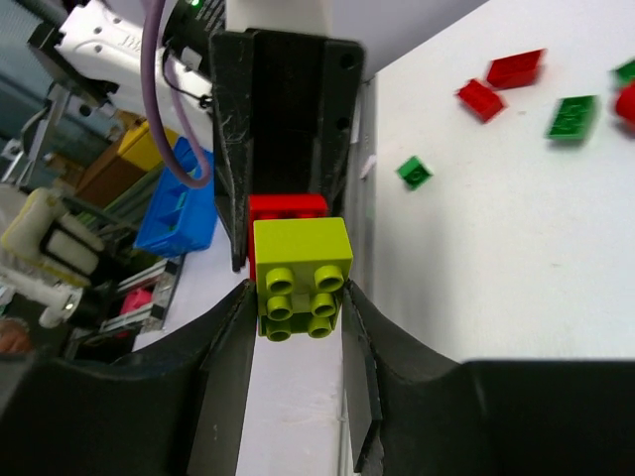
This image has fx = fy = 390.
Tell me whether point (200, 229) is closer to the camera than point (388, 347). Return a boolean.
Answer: false
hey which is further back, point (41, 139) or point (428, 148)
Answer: point (41, 139)
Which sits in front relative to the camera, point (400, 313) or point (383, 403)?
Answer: point (383, 403)
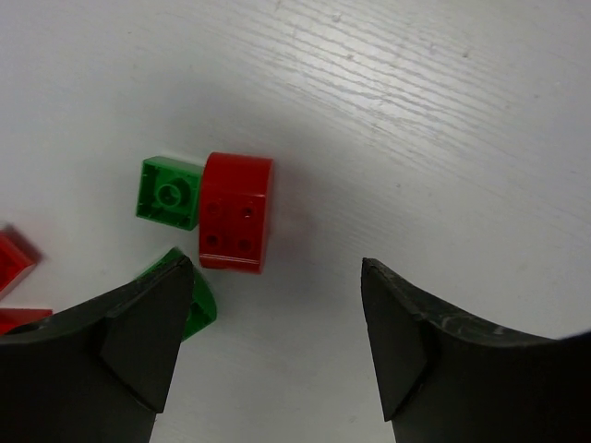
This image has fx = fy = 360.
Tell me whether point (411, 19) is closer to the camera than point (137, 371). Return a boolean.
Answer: false
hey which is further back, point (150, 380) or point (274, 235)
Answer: point (274, 235)
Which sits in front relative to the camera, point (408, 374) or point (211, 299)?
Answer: point (408, 374)
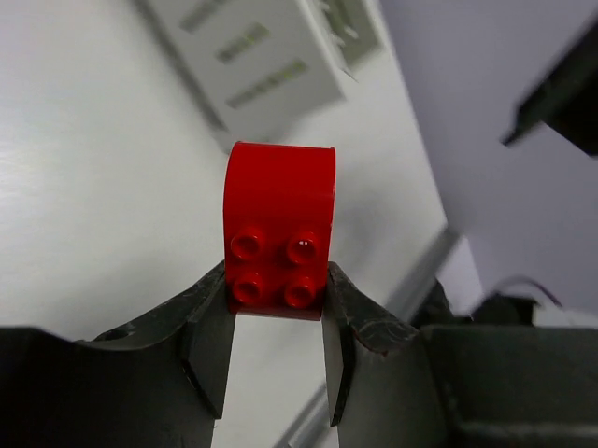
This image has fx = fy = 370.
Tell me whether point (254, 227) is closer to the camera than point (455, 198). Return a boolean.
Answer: true
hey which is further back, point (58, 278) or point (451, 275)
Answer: point (451, 275)
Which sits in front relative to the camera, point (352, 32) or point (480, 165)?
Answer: point (352, 32)
